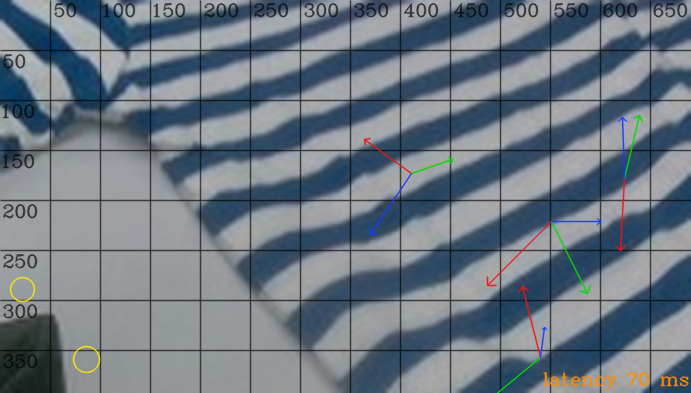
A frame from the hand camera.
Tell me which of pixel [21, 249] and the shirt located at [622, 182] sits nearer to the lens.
pixel [21, 249]
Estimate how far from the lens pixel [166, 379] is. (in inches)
6.6
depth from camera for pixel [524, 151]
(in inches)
9.2
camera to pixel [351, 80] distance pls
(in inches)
9.8
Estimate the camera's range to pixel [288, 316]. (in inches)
7.2
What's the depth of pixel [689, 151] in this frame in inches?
9.3
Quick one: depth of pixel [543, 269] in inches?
7.9
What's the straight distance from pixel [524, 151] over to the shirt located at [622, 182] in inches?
1.1
